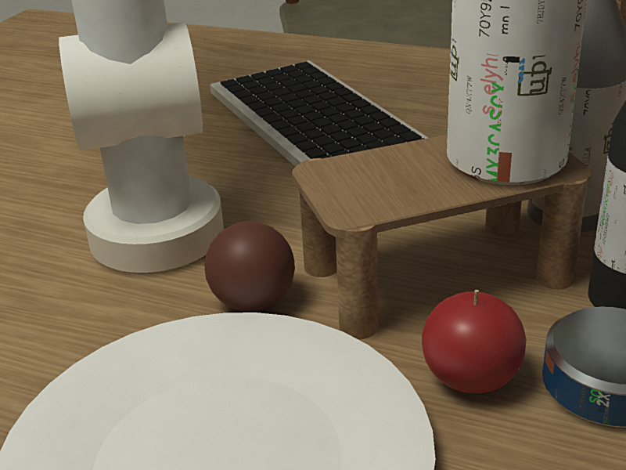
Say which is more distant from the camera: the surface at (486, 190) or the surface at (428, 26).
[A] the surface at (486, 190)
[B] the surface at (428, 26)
B

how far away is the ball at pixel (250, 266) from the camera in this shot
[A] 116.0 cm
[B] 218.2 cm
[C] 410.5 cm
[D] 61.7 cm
D

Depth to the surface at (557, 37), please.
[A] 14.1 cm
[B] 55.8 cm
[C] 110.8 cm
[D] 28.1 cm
B

